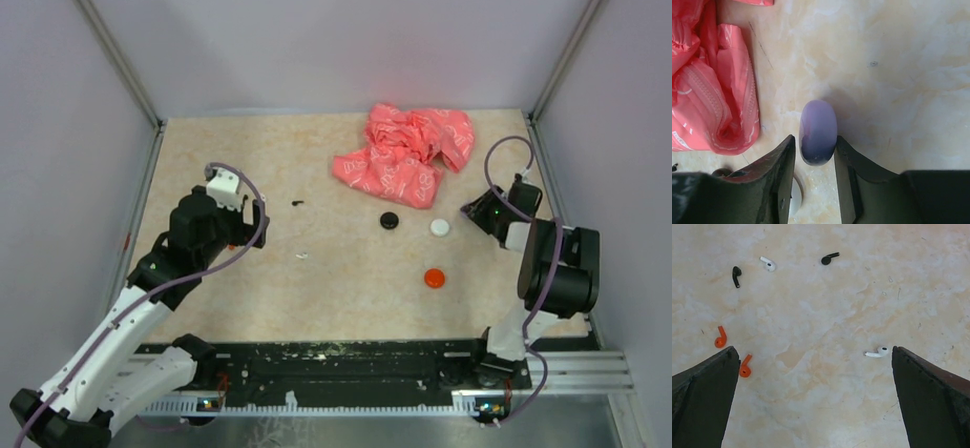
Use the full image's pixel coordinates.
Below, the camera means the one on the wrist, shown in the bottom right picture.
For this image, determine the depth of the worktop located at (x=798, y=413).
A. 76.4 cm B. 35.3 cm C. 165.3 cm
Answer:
B
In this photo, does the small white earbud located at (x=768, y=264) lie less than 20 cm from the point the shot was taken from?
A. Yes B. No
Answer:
B
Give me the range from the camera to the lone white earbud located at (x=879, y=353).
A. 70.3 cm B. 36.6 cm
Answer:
B
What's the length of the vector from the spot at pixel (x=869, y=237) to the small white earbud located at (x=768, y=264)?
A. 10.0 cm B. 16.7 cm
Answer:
B
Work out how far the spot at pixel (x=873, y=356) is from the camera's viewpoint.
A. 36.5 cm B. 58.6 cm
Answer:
A
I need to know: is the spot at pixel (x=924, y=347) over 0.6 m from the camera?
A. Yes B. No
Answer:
B
